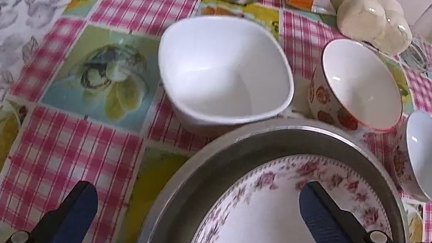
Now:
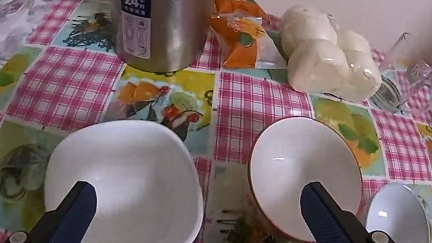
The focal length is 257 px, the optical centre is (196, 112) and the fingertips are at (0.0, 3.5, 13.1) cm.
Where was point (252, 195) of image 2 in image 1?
[326, 84]
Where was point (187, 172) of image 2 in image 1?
[279, 61]
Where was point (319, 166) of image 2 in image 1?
[369, 87]
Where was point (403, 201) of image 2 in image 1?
out of view
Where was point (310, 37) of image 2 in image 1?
out of view
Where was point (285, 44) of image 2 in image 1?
out of view
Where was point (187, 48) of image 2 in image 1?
out of view
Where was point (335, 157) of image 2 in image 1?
[381, 81]
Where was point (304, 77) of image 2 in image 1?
[350, 22]
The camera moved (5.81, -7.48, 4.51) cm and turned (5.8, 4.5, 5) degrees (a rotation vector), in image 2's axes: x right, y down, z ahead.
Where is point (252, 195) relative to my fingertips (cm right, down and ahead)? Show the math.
Match in image 1: (326, 84)
Lens distortion: too large to triangulate
Depth by eye ≈ 17.8 cm
Right of the camera ≈ 4.1 cm
Down from the camera ≈ 6.1 cm
From the fingertips = (right, down, depth) − fingertips = (4.1, 6.1, 17.8) − (0.0, 3.5, 13.1) = (4.1, 2.6, 4.7) cm
Between the fingers? no
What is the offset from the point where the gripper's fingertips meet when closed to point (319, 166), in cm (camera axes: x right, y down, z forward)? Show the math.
Match in image 1: (369, 87)
Lens distortion: too large to triangulate
Depth by eye ≈ 23.6 cm
Right of the camera ≈ 12.6 cm
Down from the camera ≈ 5.5 cm
From the fingertips = (right, down, depth) − fingertips = (12.6, 5.5, 23.6) − (0.0, 3.5, 13.1) = (12.6, 2.0, 10.5) cm
Between the fingers? no
